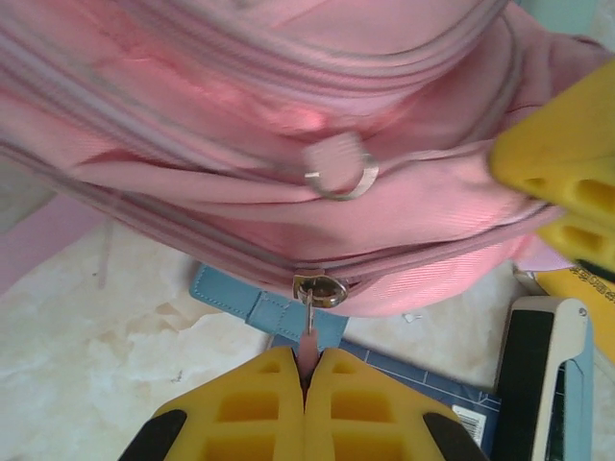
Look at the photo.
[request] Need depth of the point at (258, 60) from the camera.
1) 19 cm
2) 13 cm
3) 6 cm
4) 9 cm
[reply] 4
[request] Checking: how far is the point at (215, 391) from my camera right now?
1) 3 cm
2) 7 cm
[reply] 2
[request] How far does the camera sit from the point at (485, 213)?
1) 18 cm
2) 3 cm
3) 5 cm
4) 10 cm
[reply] 4
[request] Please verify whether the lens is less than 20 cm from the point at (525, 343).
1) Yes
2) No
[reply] 2
